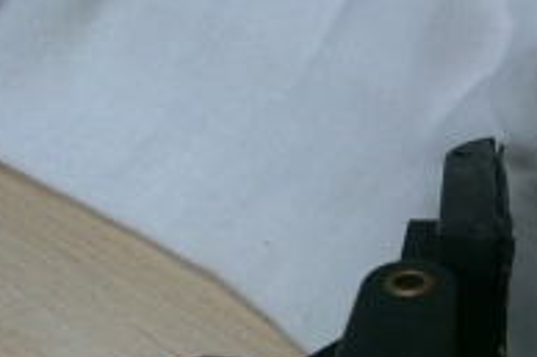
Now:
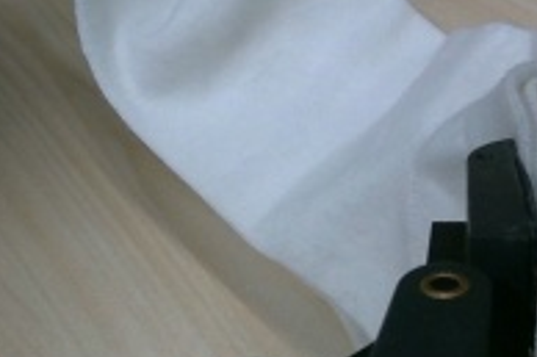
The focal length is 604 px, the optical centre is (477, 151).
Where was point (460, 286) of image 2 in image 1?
on the gripper
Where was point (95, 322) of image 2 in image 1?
out of view
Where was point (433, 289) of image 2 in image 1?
on the gripper
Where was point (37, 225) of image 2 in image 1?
out of view
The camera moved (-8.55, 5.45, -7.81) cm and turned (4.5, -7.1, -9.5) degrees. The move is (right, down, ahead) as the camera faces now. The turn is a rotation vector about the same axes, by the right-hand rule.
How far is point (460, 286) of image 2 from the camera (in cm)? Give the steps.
Same point in image 1: it moves with the camera, so can't triangulate
Estimated depth ~ 6.8 cm
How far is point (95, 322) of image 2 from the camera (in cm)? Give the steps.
Same point in image 1: out of view, so can't triangulate
Estimated depth ~ 17.3 cm
